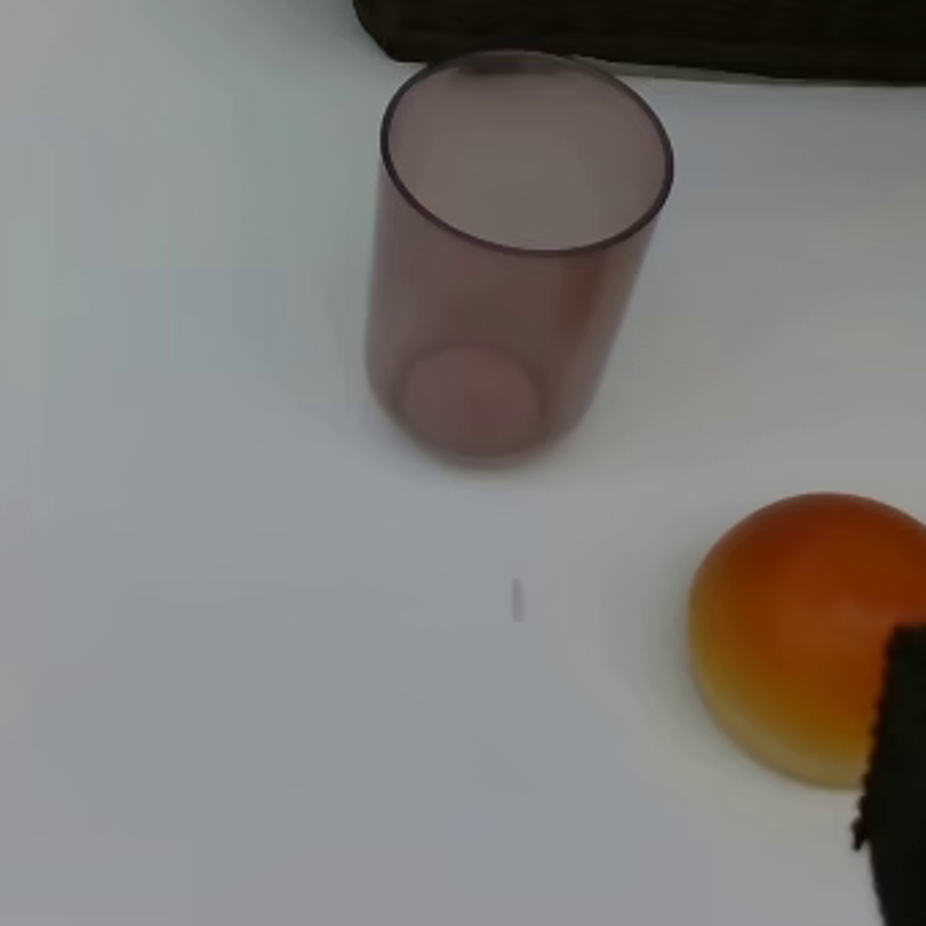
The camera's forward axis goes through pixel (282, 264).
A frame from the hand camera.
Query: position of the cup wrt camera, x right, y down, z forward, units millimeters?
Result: (64, -20, 440)
